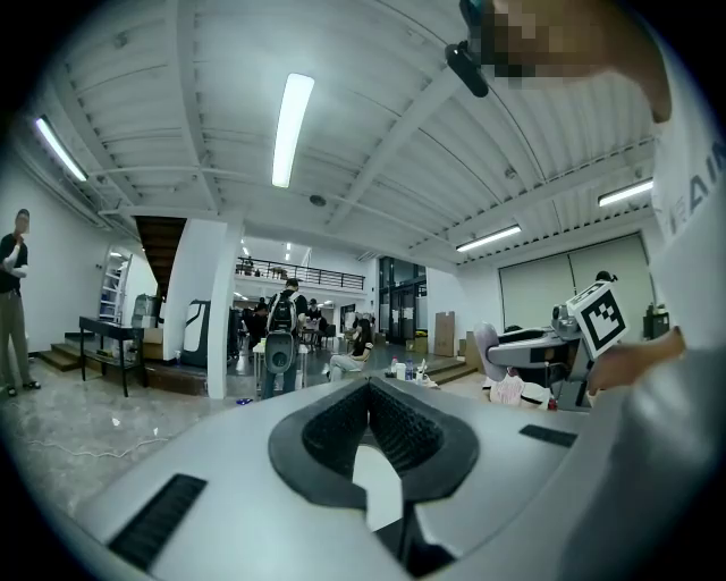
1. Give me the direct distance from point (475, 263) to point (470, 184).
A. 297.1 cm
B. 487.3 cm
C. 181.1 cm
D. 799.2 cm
A. 297.1 cm
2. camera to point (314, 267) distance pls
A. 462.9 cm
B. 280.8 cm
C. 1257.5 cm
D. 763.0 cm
A. 462.9 cm
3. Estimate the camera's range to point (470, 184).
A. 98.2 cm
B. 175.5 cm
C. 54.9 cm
B. 175.5 cm
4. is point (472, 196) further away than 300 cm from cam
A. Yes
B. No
B. No
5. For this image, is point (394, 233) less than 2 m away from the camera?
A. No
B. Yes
A. No
